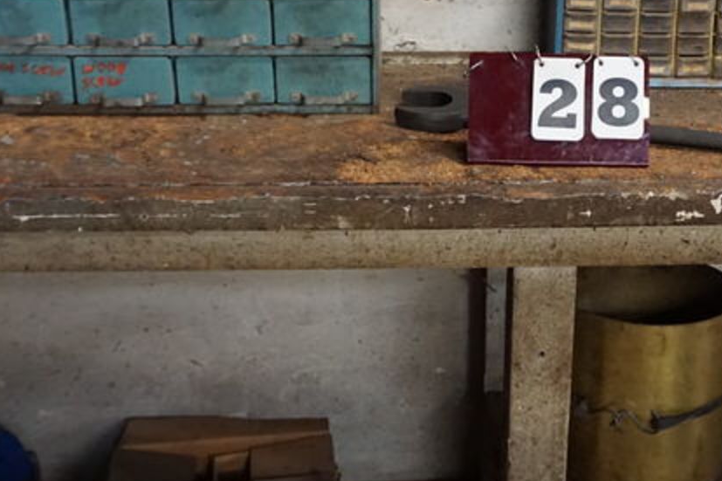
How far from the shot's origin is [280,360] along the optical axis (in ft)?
6.95

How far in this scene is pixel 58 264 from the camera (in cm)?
138

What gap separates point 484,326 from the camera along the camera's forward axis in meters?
2.07

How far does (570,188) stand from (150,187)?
1.65 feet

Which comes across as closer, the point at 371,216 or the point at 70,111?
the point at 371,216

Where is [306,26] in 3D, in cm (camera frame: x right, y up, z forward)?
(-8, 31, 157)

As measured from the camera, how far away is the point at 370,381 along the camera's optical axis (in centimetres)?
213

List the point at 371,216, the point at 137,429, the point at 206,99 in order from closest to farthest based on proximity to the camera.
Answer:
1. the point at 371,216
2. the point at 206,99
3. the point at 137,429

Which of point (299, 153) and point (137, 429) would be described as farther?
point (137, 429)

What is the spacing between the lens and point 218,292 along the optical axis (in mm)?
2073

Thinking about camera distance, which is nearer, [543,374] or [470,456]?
[543,374]

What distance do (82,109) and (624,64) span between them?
0.78 meters

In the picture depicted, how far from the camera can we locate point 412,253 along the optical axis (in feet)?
4.43

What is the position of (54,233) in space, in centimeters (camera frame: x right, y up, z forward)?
(-36, 1, 136)

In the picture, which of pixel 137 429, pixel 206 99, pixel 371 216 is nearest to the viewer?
pixel 371 216

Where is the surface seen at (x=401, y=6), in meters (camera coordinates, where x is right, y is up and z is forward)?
(0.07, 0.41, 1.91)

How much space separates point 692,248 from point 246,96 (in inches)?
26.7

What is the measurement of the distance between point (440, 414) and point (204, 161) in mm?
906

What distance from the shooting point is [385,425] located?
215 centimetres

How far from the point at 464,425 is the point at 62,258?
1.01m

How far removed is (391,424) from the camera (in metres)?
2.15

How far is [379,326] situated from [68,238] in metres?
0.84

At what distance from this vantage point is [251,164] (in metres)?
1.42
